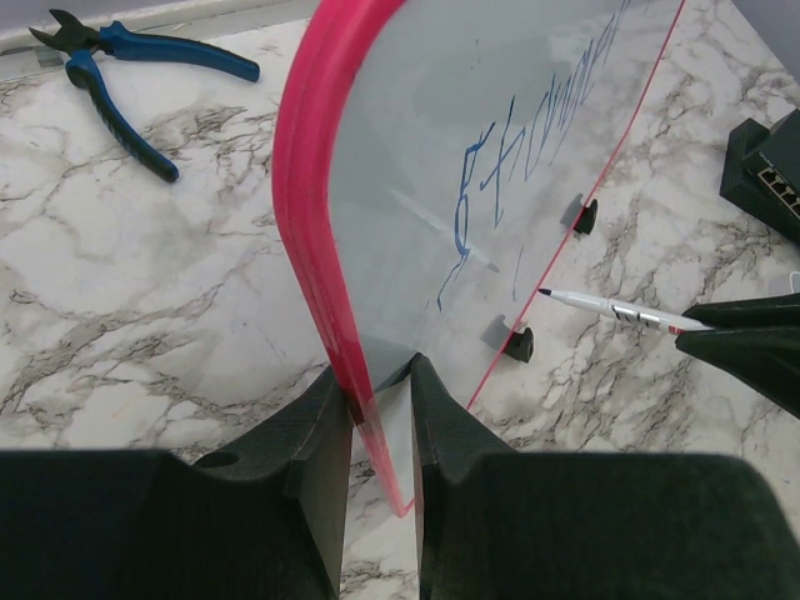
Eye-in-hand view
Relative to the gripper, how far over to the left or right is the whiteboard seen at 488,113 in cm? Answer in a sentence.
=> With respect to the gripper tips, the lateral displacement of the whiteboard seen at 488,113 is 2.5 cm right.
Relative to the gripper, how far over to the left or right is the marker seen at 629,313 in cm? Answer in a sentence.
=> With respect to the gripper tips, the lateral displacement of the marker seen at 629,313 is 12.3 cm right.
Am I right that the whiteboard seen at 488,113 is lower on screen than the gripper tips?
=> No.
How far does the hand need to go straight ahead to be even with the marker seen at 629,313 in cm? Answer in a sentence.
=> Counting only the direction the gripper points, the marker seen at 629,313 is ahead of the jaw tips by 7.7 cm.
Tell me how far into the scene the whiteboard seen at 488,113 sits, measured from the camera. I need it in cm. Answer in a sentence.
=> In camera coordinates, the whiteboard seen at 488,113 has a depth of 10.9 cm.
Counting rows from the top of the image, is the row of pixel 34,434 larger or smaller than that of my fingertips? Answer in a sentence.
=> The row number is larger for pixel 34,434.
